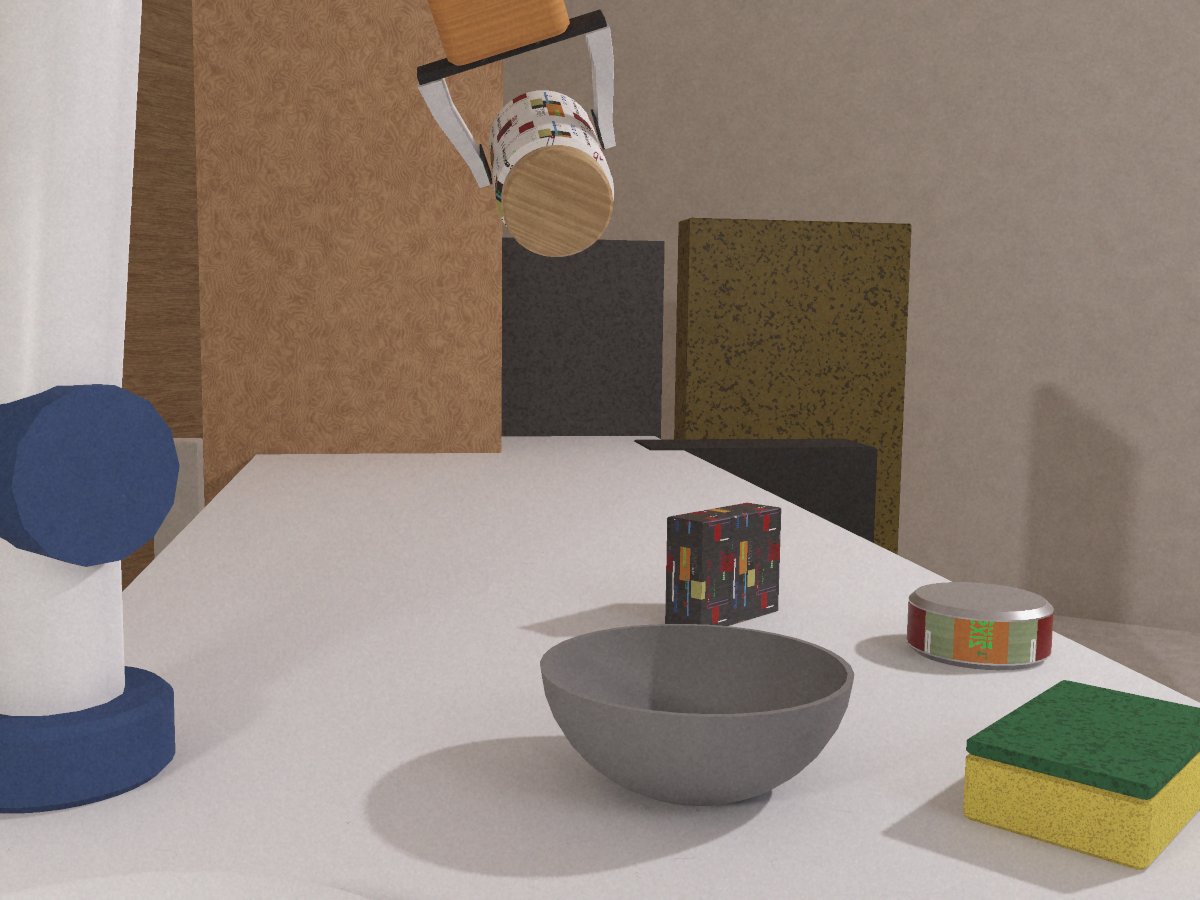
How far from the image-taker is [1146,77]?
3.505 m

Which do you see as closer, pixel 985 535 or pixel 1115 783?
pixel 1115 783

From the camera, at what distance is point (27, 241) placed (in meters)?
0.480

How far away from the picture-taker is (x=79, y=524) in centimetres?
48.2

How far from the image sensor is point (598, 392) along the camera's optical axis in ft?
6.501

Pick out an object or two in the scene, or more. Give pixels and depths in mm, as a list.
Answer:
- bowl (696, 685): 580 mm
- sponge (1088, 772): 453 mm

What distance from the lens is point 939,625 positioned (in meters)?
0.704

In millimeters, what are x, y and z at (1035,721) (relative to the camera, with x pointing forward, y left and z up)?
(508, -186, -116)

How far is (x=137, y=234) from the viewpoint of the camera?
12.094 ft

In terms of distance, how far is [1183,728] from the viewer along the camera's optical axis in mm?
502

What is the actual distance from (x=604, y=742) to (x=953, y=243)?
3611 mm

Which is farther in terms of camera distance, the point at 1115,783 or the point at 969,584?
the point at 969,584

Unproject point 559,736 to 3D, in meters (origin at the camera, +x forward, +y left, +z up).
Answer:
(0.578, 0.020, -0.139)

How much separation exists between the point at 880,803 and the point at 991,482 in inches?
138.36

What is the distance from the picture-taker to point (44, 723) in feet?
1.595

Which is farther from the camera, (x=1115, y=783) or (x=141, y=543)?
(x=141, y=543)

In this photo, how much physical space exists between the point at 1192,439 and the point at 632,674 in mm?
3439
